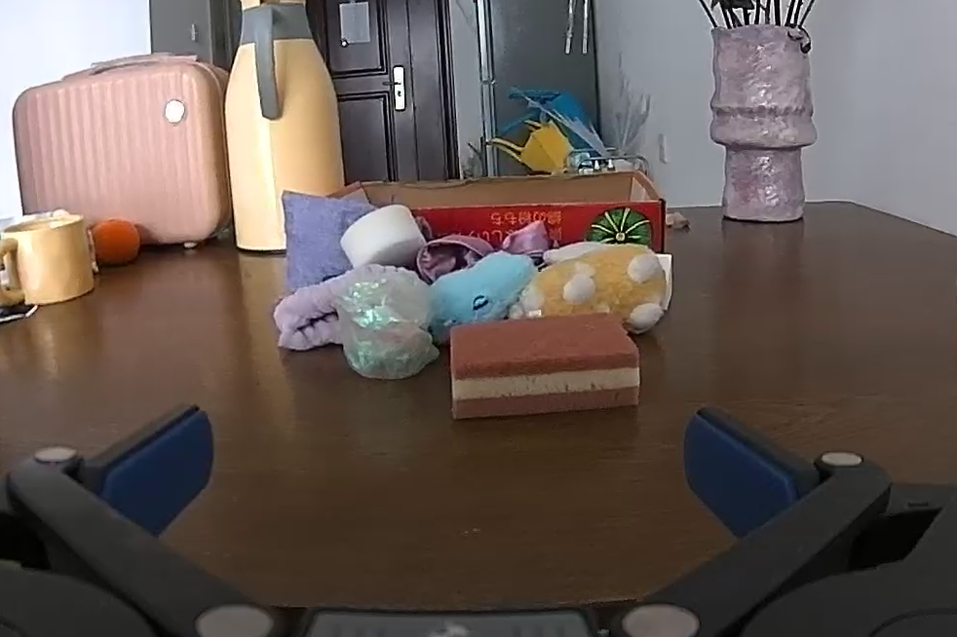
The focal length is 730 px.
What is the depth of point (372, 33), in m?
5.077
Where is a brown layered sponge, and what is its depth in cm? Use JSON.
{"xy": [545, 364], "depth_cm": 36.7}
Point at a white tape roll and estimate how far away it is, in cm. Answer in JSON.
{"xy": [382, 236], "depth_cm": 53.7}
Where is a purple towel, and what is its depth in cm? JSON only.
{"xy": [309, 314], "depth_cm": 49.5}
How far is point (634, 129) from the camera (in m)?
2.647
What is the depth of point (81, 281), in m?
0.682
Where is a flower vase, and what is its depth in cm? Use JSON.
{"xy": [757, 133], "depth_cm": 81.1}
